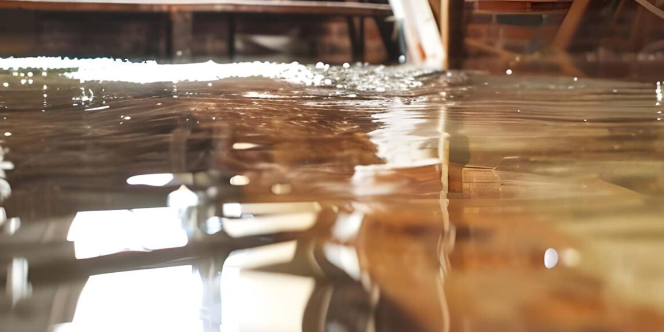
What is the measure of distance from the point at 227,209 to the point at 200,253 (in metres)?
0.11

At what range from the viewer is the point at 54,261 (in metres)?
0.37

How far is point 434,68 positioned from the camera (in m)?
2.30

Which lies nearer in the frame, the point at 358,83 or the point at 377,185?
the point at 377,185

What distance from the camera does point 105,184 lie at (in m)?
0.57

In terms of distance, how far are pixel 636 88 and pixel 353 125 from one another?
0.86 metres

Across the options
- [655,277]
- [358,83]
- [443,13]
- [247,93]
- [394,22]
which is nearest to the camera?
[655,277]

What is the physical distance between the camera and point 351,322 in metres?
0.31

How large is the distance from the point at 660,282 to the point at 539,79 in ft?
5.15

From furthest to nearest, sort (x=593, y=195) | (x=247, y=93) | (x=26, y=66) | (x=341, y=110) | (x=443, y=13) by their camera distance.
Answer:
(x=443, y=13), (x=26, y=66), (x=247, y=93), (x=341, y=110), (x=593, y=195)

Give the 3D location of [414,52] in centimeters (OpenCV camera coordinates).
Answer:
(25, -36, 268)

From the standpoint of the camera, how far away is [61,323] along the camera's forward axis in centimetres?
29

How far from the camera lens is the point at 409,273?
38 centimetres

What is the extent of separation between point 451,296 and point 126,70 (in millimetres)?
1809

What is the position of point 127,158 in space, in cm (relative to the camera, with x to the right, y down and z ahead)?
(-17, -1, 71)

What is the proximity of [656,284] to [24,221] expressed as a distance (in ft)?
1.02

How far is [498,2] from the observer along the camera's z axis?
4.77 meters

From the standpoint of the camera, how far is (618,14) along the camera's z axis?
4.77 m

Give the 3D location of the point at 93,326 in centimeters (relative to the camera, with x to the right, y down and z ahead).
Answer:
(-8, 6, 29)

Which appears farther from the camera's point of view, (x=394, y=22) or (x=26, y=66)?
(x=394, y=22)

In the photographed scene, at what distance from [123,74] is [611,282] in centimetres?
160

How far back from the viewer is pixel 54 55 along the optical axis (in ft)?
10.4

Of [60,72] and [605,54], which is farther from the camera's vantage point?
[605,54]
